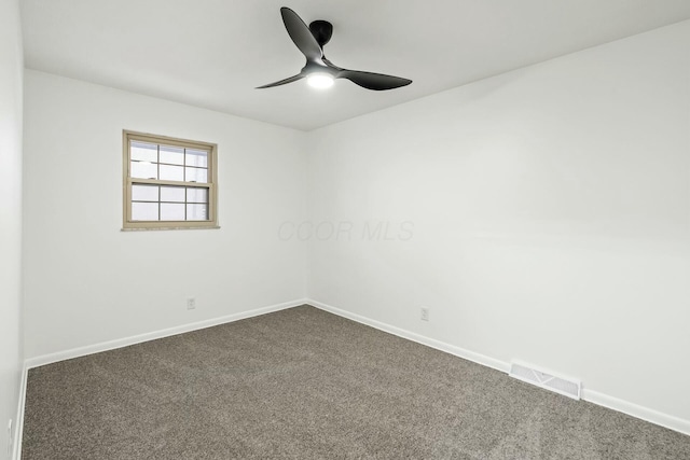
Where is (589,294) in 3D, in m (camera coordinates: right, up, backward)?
(1.75, -0.46, -2.58)

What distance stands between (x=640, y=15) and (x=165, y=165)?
4.09 m

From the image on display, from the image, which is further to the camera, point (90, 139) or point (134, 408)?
point (90, 139)

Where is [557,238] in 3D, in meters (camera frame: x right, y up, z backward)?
(1.61, -0.07, -2.72)

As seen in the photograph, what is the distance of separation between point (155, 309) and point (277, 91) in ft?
8.27

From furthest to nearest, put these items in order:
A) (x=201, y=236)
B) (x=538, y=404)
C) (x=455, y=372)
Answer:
1. (x=201, y=236)
2. (x=455, y=372)
3. (x=538, y=404)

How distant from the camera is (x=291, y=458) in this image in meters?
1.95

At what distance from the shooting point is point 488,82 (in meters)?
3.06

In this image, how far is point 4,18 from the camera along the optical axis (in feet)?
4.09

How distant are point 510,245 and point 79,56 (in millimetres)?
3652

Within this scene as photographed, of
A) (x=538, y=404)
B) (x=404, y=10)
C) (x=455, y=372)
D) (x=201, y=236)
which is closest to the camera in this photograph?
(x=404, y=10)

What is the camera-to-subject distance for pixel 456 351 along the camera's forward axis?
3367 millimetres

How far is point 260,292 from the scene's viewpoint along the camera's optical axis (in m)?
4.57

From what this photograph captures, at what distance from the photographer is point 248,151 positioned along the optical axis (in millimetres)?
4383

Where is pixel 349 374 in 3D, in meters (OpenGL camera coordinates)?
(0.04, -1.19, -2.95)

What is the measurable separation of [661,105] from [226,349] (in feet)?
12.6

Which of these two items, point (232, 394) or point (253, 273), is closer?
point (232, 394)

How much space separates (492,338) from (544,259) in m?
0.84

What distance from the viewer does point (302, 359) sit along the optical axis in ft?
10.6

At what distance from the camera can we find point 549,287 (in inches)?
109

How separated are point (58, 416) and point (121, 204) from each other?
6.09 feet

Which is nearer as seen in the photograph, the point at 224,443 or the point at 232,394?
the point at 224,443

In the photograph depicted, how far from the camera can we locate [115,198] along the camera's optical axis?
11.1ft
